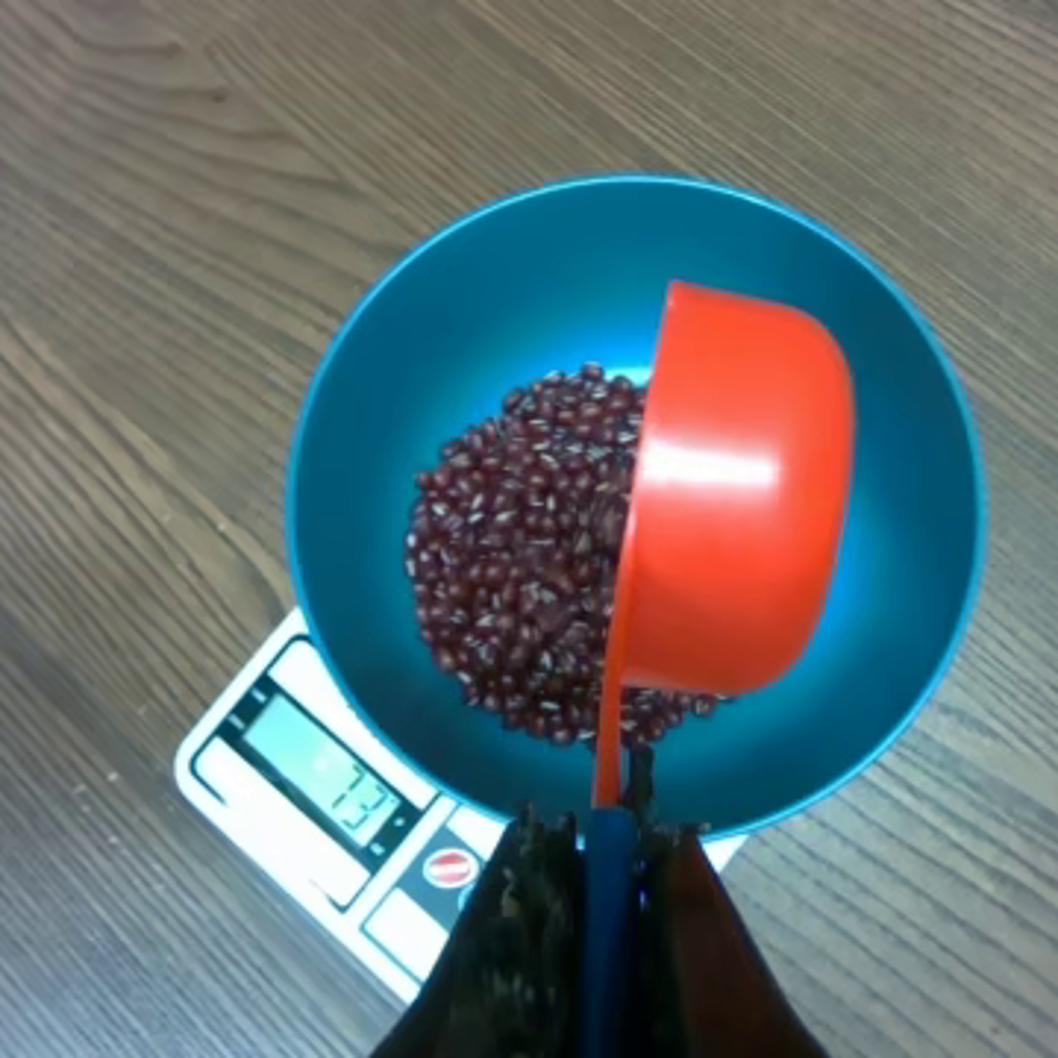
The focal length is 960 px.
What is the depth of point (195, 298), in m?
0.35
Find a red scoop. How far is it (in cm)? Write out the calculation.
Pixel: (733, 483)
Edges: (625, 540), (834, 571)
Size in pixels = √((834 - 625)² + (571 - 540)²) = 211 px
Real size ≈ 3.0 cm
Depth = focal length · real size / size in pixels = 960 · 3.0 / 211 = 13.6 cm
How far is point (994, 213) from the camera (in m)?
0.36
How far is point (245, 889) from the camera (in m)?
0.30
